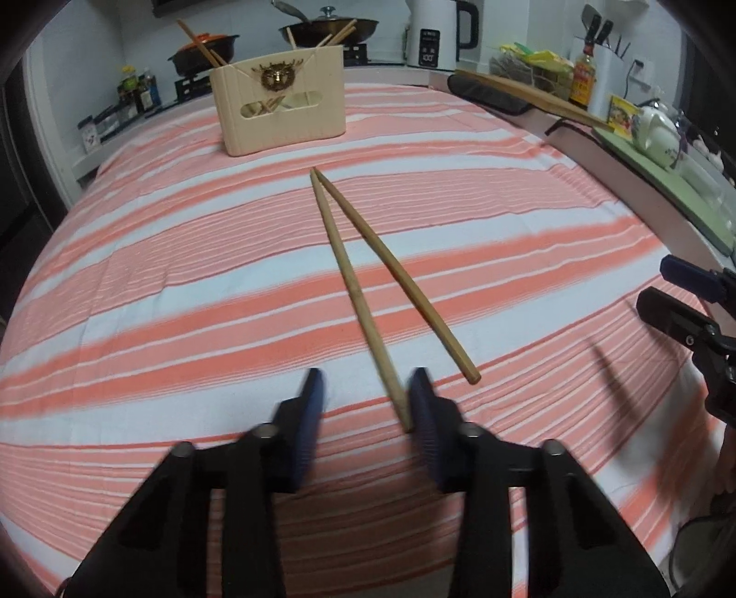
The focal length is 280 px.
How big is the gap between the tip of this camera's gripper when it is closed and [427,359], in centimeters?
3.1

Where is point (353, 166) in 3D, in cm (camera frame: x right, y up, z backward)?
(-1.2, 13.5, -25.4)

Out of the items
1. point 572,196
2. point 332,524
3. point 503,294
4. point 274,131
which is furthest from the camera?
point 274,131

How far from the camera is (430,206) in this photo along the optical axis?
0.693 feet

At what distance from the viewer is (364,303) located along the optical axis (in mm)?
153

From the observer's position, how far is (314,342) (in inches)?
5.46

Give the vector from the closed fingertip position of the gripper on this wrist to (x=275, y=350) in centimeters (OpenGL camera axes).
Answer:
(-4.5, 1.2, -0.5)

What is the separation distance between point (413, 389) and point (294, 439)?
0.053 m

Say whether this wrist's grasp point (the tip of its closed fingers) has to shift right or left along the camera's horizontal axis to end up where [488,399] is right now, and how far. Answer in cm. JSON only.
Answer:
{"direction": "right", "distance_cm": 5.7}

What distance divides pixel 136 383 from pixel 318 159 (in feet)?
0.857

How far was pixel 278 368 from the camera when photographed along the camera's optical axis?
0.130m

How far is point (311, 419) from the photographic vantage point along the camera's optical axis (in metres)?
0.094

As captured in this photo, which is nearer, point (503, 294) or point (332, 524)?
point (332, 524)

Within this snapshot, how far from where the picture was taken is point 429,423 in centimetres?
8.6

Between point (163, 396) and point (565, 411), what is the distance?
0.209m

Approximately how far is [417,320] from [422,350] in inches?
0.70

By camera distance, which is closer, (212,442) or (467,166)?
(212,442)

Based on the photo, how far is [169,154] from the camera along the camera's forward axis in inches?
13.61

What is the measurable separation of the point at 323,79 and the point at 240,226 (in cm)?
21.3

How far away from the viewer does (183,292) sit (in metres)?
0.161

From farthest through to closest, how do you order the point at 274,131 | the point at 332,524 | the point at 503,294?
the point at 274,131
the point at 503,294
the point at 332,524

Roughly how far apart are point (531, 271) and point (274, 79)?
322 millimetres

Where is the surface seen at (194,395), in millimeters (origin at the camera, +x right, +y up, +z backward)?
(-86, -46, -119)

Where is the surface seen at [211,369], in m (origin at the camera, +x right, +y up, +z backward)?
(-0.079, -0.033, -0.129)

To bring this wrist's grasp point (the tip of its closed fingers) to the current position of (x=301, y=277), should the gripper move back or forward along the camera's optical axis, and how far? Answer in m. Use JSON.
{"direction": "forward", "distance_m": 0.034}

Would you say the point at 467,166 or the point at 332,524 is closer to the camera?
the point at 332,524

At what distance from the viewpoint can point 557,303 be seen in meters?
0.152
